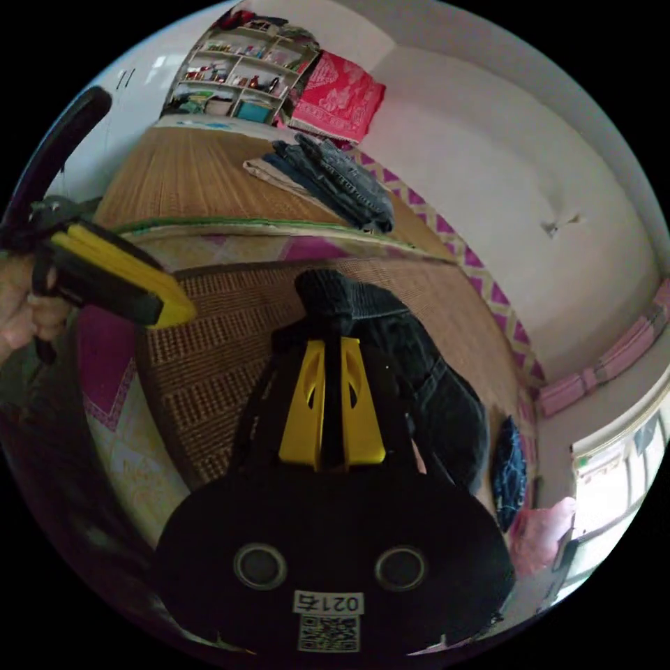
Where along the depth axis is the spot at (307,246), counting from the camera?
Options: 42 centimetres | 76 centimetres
42 centimetres
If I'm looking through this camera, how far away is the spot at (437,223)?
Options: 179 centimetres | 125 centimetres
179 centimetres
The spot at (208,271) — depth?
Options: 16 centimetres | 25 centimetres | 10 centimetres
25 centimetres
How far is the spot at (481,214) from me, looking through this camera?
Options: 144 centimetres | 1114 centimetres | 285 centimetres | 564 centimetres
144 centimetres
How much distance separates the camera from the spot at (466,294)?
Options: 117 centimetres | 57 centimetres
117 centimetres
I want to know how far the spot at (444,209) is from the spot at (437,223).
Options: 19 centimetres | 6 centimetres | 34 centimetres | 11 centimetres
19 centimetres
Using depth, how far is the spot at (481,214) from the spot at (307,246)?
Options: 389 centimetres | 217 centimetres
217 centimetres
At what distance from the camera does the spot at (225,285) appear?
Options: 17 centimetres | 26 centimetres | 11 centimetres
26 centimetres
